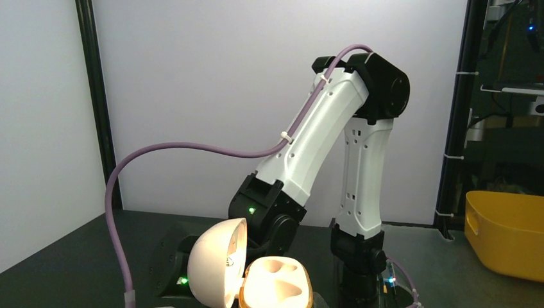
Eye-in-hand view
What's the camera's distance to the spot at pixel (418, 64)?
(a) 1076 millimeters
(b) 694 millimeters
b
is the camera less than 200 millimeters away from the spot at pixel (368, 65)
(a) Yes
(b) No
b
Can you see whether the spot at pixel (134, 71) or the spot at pixel (501, 99) is farther from the camera?
(a) the spot at pixel (501, 99)
(b) the spot at pixel (134, 71)
b
If you measured from the camera, how much farther would the spot at pixel (102, 106) be than the spot at pixel (491, 268)?
(a) 127 millimeters
(b) 275 millimeters
(c) 593 millimeters
b
What's the range from the camera to the spot at pixel (204, 34)?
(a) 1632 millimeters
(b) 770 millimeters
(c) 7329 millimeters
(d) 3458 millimeters
b
